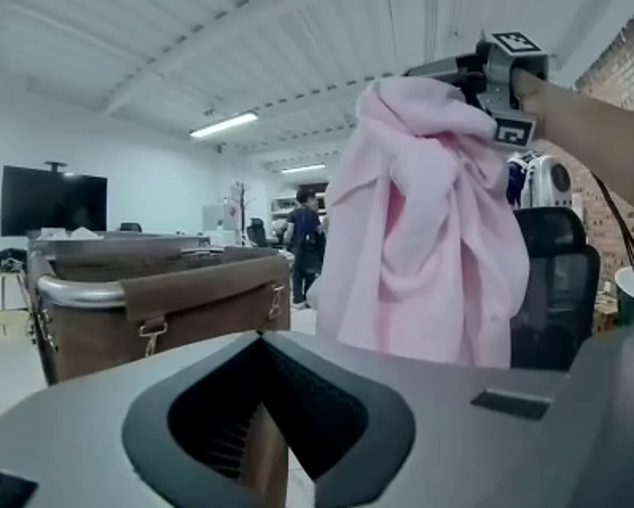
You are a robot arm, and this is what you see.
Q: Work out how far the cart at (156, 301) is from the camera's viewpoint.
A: Somewhere near 21 centimetres.
